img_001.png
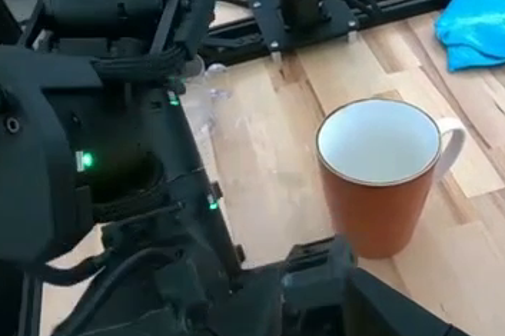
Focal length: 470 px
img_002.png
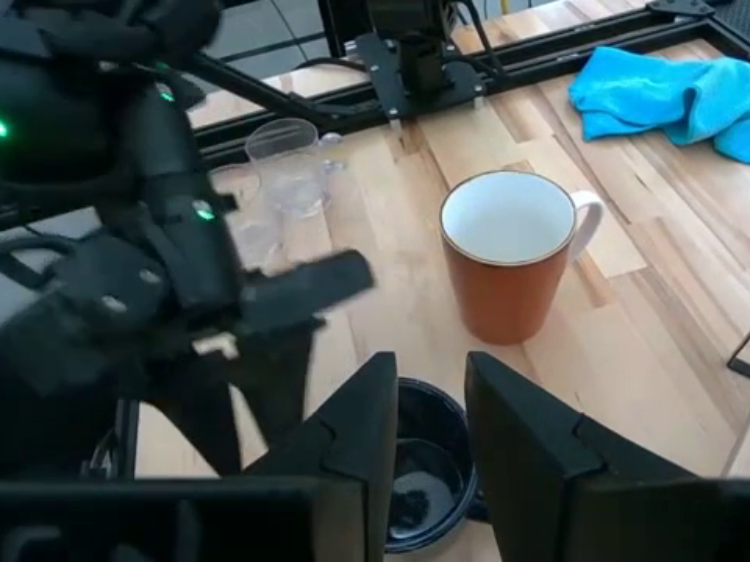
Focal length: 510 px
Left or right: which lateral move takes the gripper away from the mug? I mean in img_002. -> left
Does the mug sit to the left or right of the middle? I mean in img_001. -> right
